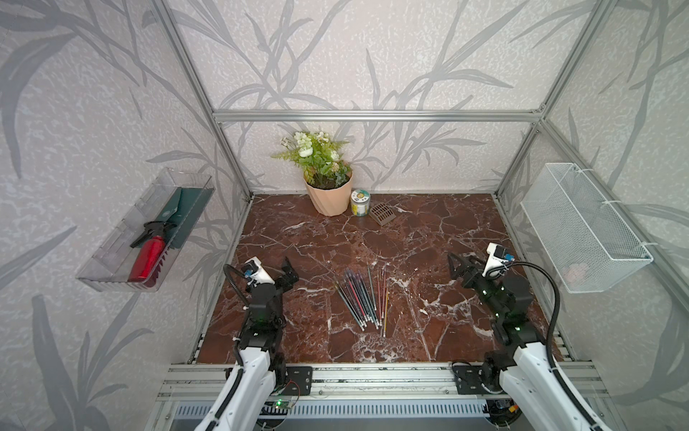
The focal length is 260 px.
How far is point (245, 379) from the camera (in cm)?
52.1
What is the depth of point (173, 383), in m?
0.765
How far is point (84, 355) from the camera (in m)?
0.547
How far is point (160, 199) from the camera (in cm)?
73.9
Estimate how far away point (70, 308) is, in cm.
52.0
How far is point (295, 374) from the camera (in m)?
0.768
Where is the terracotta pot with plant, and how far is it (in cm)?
(328, 178), 106.2 cm
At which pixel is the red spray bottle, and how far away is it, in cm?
(145, 270), 57.1 cm
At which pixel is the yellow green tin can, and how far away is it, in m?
(360, 198), 1.096 m
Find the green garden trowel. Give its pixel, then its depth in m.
(184, 208), 0.751 m
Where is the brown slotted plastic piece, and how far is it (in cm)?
(381, 213), 112.9 cm
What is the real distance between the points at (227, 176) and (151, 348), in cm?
65.5
